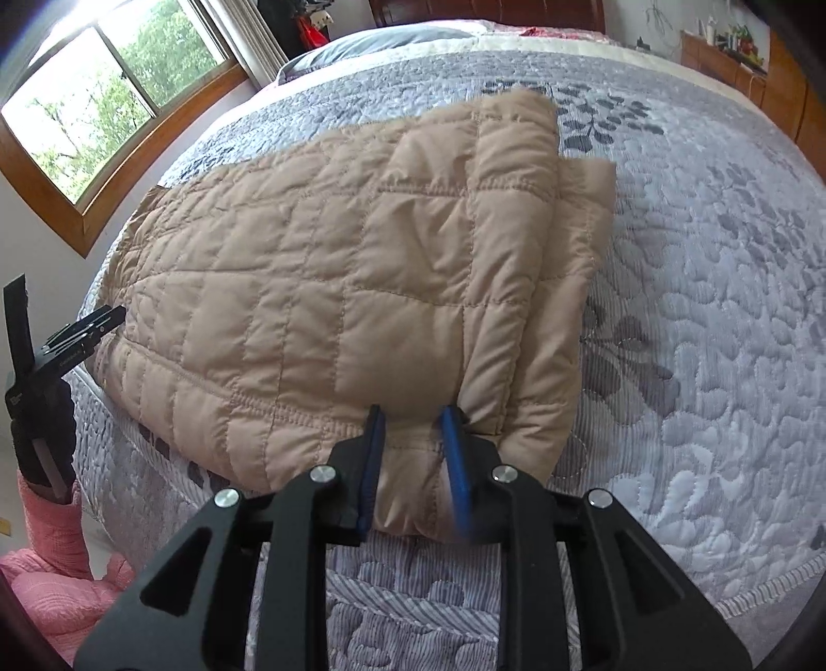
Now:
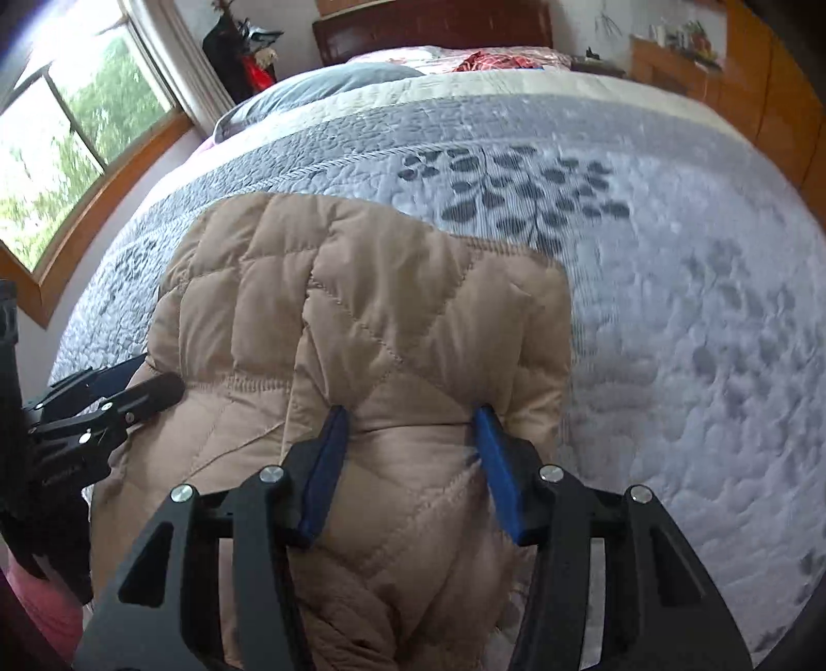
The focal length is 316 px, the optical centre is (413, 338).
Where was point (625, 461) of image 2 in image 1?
[679, 263]
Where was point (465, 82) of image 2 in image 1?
[528, 43]
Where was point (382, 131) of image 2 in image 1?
[461, 67]
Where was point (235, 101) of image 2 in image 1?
[290, 56]
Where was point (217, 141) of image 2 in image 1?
[281, 83]
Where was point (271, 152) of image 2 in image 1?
[354, 79]
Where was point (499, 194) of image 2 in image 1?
[564, 108]
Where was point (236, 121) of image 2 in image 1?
[299, 69]
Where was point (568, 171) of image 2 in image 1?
[616, 103]
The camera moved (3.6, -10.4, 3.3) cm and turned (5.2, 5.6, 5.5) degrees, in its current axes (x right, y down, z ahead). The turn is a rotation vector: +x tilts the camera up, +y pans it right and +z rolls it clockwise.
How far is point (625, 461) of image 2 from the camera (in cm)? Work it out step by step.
Match in image 1: (679, 263)
Lens distortion: too large to triangulate
Depth by eye ~ 11.8 cm
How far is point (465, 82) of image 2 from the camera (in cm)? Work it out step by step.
Match in image 1: (528, 43)
Lens distortion: too large to triangulate
Depth by eye ~ 37.9 cm
